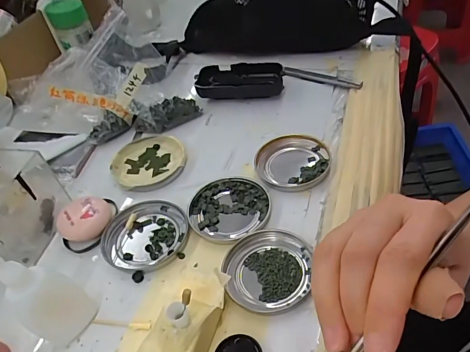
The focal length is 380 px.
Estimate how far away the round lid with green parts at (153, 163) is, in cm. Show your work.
Edge pixels: (111, 163), (185, 163)
Real size: about 8.2 cm
Size in the image = 185 - 111 = 74 px
Depth = focal length * real size / size in the image = 380 * 8.2 / 74 = 42.1 cm
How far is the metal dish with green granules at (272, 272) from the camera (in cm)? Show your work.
Edge pixels: (220, 270), (311, 270)
Real size: about 7.7 cm
Size in the image = 311 - 220 = 91 px
Depth = focal length * real size / size in the image = 380 * 7.7 / 91 = 32.2 cm
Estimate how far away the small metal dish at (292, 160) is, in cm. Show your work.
Edge pixels: (254, 163), (330, 163)
Real size: about 8.2 cm
Size in the image = 330 - 254 = 76 px
Depth = focal length * real size / size in the image = 380 * 8.2 / 76 = 41.0 cm
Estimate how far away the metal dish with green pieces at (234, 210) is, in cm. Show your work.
Edge pixels: (188, 210), (270, 210)
Real size: about 8.1 cm
Size in the image = 270 - 188 = 82 px
Depth = focal length * real size / size in the image = 380 * 8.1 / 82 = 37.5 cm
